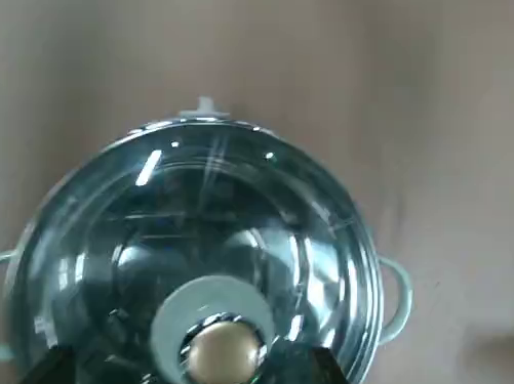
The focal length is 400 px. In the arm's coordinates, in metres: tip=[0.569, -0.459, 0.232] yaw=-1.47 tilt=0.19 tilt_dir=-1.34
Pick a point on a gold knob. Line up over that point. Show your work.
Gold knob: pixel (220, 353)
Where the gripper would land: (182, 312)
Gap right in the image ≈ 0.017 m
Gap up in the image ≈ -0.018 m
Image right, in the arm's axes = (cos(yaw), sin(yaw)) = (cos(-1.47), sin(-1.47)) = (0.101, -0.995)
Image up, in the arm's axes = (-sin(yaw), cos(yaw)) = (0.995, 0.101)
Move = gap right · image right + gap up · image up = 0.017 · (0.101, -0.995) + (-0.018) · (0.995, 0.101) = (-0.016, -0.019) m
Goal = tip + move = (0.569, -0.459) + (-0.016, -0.019) = (0.553, -0.478) m
Distance to move = √((-0.016)² + (-0.019)²) = 0.025 m
Lined up before the move (within 0.02 m)? 0.025 ≥ 0.02, so no
